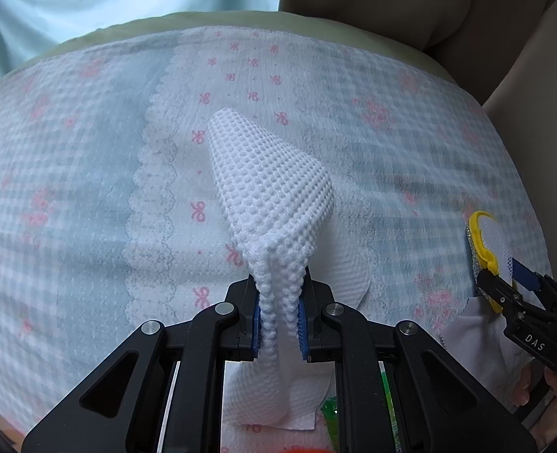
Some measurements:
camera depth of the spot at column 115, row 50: 8 inches
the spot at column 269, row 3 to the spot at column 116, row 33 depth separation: 7 inches
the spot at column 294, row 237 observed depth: 4 inches
